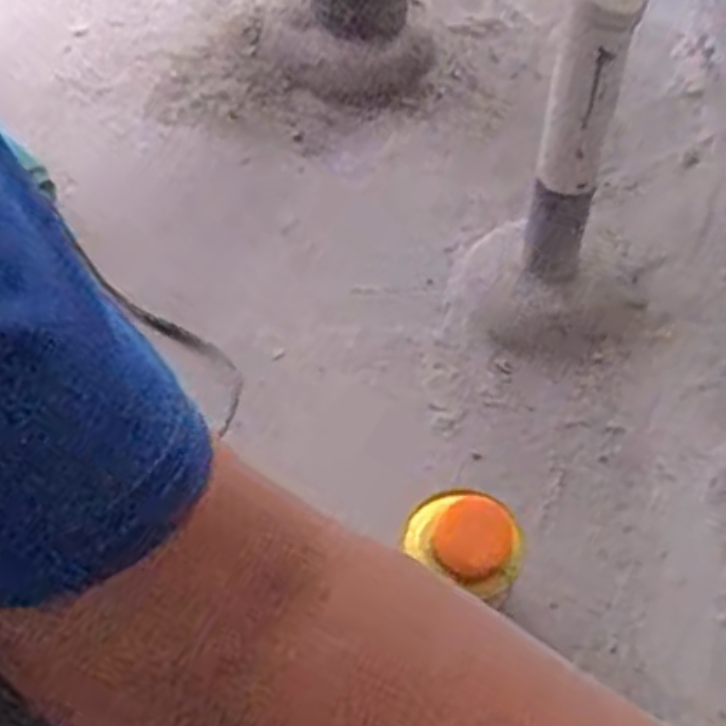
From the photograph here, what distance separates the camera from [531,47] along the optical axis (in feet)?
3.59

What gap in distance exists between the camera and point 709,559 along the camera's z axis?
2.257 feet

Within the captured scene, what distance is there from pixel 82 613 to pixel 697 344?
0.65 metres

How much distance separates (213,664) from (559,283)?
615mm

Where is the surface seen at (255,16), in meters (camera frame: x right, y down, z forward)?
(-0.121, -0.394, 1.127)

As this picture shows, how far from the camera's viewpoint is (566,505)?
75.3 cm

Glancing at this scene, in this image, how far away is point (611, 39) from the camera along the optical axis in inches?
25.70

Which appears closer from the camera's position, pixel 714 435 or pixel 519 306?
pixel 714 435

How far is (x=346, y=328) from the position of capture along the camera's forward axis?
874mm

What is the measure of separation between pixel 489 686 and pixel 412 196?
0.74m

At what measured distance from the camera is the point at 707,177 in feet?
2.93

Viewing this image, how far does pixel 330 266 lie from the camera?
3.017 ft

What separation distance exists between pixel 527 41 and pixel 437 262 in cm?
37.0

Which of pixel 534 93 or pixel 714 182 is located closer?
pixel 714 182

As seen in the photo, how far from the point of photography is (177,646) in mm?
268

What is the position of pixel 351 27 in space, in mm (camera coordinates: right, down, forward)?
(-11, -359, 1052)

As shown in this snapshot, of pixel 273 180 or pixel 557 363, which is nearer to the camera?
pixel 557 363

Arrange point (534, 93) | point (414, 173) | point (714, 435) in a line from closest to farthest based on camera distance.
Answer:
1. point (714, 435)
2. point (414, 173)
3. point (534, 93)

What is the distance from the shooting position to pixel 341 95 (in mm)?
1057

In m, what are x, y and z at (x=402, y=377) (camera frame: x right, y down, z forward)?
(0.034, 0.013, 0.837)

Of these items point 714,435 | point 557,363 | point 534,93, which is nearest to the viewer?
point 714,435

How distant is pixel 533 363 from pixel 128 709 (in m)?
0.60

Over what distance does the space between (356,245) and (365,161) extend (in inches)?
3.48
